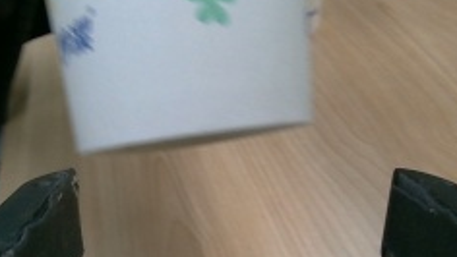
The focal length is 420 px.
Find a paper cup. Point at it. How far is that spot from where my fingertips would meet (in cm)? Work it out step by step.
Where the fingertips would meet: at (231, 196), depth ≈ 11.2 cm
Paper cup: at (177, 12), depth ≈ 7.6 cm
Forward = object depth − fingertip depth = 7.6 − 11.2 = -3.6 cm
Right of the fingertips ≈ -1.3 cm
Down from the fingertips ≈ -3.5 cm
Straight-line distance = √(forward² + right² + down²) = √((-3.6)² + (-1.3)² + (-3.5)²) = 5.2 cm
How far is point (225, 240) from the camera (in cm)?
24.1
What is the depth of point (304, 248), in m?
0.23
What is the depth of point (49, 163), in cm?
32.4
